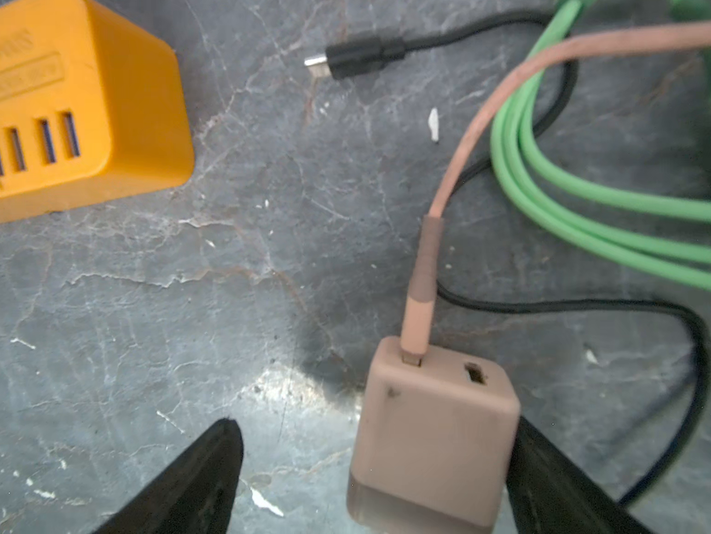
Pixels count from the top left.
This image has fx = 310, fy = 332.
If a finger tracing straight across the picture must touch the pinkish-brown plug at pixel (435,431) before the orange power strip at pixel (57,101), does it start from the right or left?
right
Going by the picture, should the orange power strip at pixel (57,101) be shifted left or right to make it more off-centre?
left
